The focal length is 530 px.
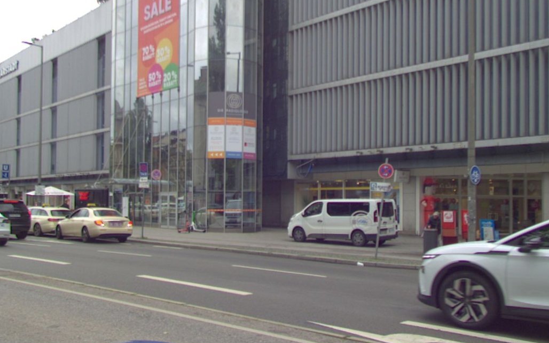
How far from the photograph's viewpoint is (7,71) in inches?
2741

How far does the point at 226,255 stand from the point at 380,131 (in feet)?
50.8

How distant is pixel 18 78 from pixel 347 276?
224 feet

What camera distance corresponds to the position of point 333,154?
101 ft

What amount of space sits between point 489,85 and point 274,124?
46.3ft

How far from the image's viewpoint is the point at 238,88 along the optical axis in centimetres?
3072

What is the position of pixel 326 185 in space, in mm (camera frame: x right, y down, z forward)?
(3913, 1088, 41083)

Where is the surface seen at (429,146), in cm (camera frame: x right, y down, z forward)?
(748, -115, 2674)

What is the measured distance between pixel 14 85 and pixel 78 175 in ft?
75.0

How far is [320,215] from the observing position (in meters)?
23.5

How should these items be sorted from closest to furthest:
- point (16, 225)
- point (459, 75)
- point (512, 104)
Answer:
point (16, 225) → point (512, 104) → point (459, 75)

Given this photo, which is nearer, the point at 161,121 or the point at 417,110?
the point at 417,110

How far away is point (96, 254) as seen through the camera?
15698 mm

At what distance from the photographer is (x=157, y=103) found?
3468cm

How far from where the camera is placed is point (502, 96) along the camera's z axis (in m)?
25.3

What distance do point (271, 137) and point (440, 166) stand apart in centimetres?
1196

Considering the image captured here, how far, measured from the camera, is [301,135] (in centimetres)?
3292

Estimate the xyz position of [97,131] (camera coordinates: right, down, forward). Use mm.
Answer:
(-17368, -3818, 51080)

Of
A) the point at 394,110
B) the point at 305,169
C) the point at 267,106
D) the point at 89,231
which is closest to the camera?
the point at 89,231

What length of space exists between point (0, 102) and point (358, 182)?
56810 mm

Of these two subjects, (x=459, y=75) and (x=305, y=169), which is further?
(x=305, y=169)

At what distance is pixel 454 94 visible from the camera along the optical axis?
26111 millimetres
